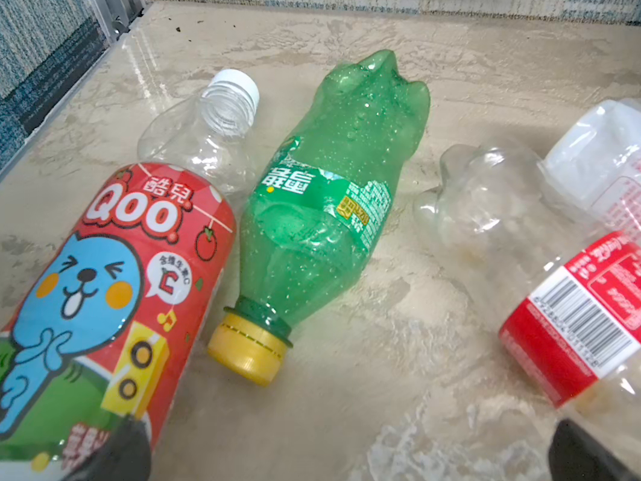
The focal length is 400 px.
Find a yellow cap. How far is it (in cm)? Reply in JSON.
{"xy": [245, 347], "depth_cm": 15.3}
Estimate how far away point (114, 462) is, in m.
0.080
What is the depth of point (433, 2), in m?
0.377
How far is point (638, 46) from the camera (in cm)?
34.4
